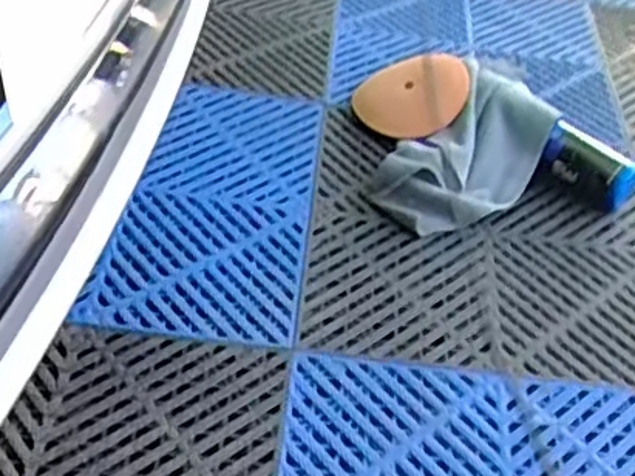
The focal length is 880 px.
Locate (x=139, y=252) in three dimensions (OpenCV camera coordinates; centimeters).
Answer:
(-18.6, 1.5, 92.8)

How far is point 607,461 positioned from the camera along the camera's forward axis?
0.80 meters

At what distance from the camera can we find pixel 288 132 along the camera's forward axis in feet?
3.64

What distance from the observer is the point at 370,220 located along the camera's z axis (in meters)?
1.00

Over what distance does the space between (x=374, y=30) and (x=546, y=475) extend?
76.6 cm

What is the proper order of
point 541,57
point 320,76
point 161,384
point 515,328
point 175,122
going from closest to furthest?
1. point 161,384
2. point 515,328
3. point 175,122
4. point 320,76
5. point 541,57

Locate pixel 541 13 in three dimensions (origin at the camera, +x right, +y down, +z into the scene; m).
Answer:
(0.368, -0.370, 1.434)

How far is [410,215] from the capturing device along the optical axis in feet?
3.27

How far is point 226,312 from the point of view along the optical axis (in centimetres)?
88.1

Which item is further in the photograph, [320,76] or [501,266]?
[320,76]

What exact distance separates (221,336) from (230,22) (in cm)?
57.3

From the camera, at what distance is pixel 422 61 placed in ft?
3.69

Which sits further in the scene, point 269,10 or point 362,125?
point 269,10

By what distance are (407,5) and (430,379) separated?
0.73m

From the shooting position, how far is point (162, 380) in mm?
811

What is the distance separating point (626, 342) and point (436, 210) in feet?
0.81

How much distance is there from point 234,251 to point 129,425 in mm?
241

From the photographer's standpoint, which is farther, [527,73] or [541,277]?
[527,73]

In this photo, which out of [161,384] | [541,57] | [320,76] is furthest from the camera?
[541,57]

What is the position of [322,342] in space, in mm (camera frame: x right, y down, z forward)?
(5, 102, 864)

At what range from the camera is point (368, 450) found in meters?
0.78

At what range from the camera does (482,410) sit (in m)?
0.82

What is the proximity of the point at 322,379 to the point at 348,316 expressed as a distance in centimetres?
8.5
